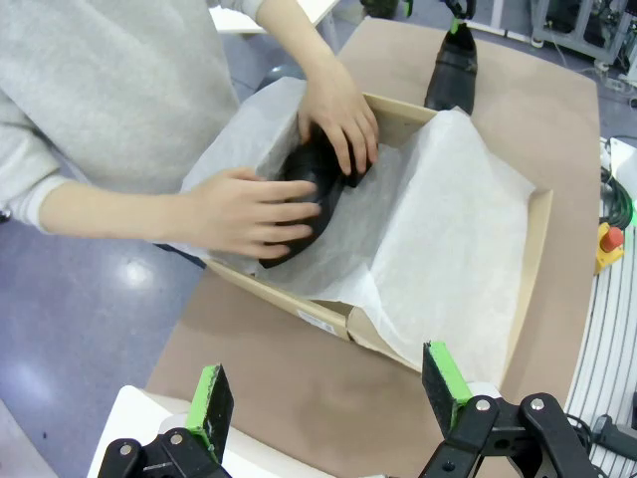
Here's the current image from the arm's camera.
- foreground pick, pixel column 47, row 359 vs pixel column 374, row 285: Pixel column 374, row 285
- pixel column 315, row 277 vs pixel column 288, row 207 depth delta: 109 mm
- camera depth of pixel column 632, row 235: 572 mm
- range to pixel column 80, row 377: 1576 mm
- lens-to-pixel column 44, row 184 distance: 374 mm
